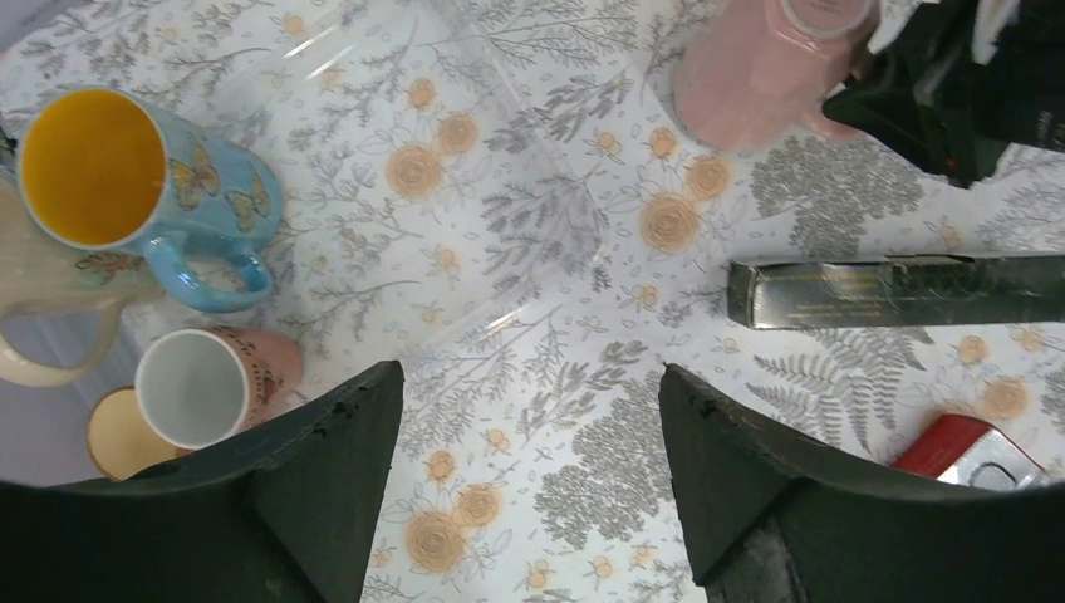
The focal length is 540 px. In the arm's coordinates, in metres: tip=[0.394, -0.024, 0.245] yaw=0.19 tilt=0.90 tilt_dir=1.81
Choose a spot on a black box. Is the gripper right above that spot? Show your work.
Black box: at (893, 289)
Where the gripper would land: (553, 344)
Gap right in the image ≈ 0.204 m
Gap up in the image ≈ 0.035 m
Image right, in the arm's axes = (cos(yaw), sin(yaw)) = (cos(0.19), sin(0.19)) = (0.982, 0.189)
Image up, in the arm's axes = (-sin(yaw), cos(yaw)) = (-0.189, 0.982)
Move = gap right × image right + gap up × image up = 0.204 × (0.982, 0.189) + 0.035 × (-0.189, 0.982) = (0.194, 0.073) m
Target = tip + move = (0.394, -0.024) + (0.194, 0.073) = (0.588, 0.049) m
Length of the move = √(0.194² + 0.073²) = 0.207 m
Lined up (within 0.02 m)? 0.207 ≥ 0.02, so no
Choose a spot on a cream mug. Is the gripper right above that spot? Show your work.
Cream mug: at (60, 279)
Where the gripper would land: (553, 344)
Gap right in the image ≈ -0.274 m
Gap up in the image ≈ 0.038 m
Image right, in the arm's axes = (cos(yaw), sin(yaw)) = (cos(0.19), sin(0.19)) = (0.982, 0.189)
Image up, in the arm's axes = (-sin(yaw), cos(yaw)) = (-0.189, 0.982)
Move = gap right × image right + gap up × image up = -0.274 × (0.982, 0.189) + 0.038 × (-0.189, 0.982) = (-0.276, -0.014) m
Target = tip + move = (0.394, -0.024) + (-0.276, -0.014) = (0.118, -0.038) m
Length of the move = √((-0.276)² + (-0.014)²) = 0.276 m
Lined up (within 0.02 m)? 0.276 ≥ 0.02, so no
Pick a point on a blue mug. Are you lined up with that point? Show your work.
Blue mug: at (138, 185)
Where the gripper would land: (553, 344)
Gap right in the image ≈ -0.257 m
Gap up in the image ≈ 0.099 m
Image right, in the arm's axes = (cos(yaw), sin(yaw)) = (cos(0.19), sin(0.19)) = (0.982, 0.189)
Image up, in the arm's axes = (-sin(yaw), cos(yaw)) = (-0.189, 0.982)
Move = gap right × image right + gap up × image up = -0.257 × (0.982, 0.189) + 0.099 × (-0.189, 0.982) = (-0.271, 0.049) m
Target = tip + move = (0.394, -0.024) + (-0.271, 0.049) = (0.123, 0.025) m
Length of the move = √((-0.271)² + 0.049²) = 0.275 m
Lined up (within 0.02 m)? 0.275 ≥ 0.02, so no
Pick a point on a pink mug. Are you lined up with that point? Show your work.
Pink mug: at (220, 373)
Where the gripper would land: (553, 344)
Gap right in the image ≈ -0.199 m
Gap up in the image ≈ -0.017 m
Image right, in the arm's axes = (cos(yaw), sin(yaw)) = (cos(0.19), sin(0.19)) = (0.982, 0.189)
Image up, in the arm's axes = (-sin(yaw), cos(yaw)) = (-0.189, 0.982)
Move = gap right × image right + gap up × image up = -0.199 × (0.982, 0.189) + (-0.017) × (-0.189, 0.982) = (-0.192, -0.054) m
Target = tip + move = (0.394, -0.024) + (-0.192, -0.054) = (0.202, -0.078) m
Length of the move = √((-0.192)² + (-0.054)²) = 0.199 m
Lined up (within 0.02 m)? 0.199 ≥ 0.02, so no
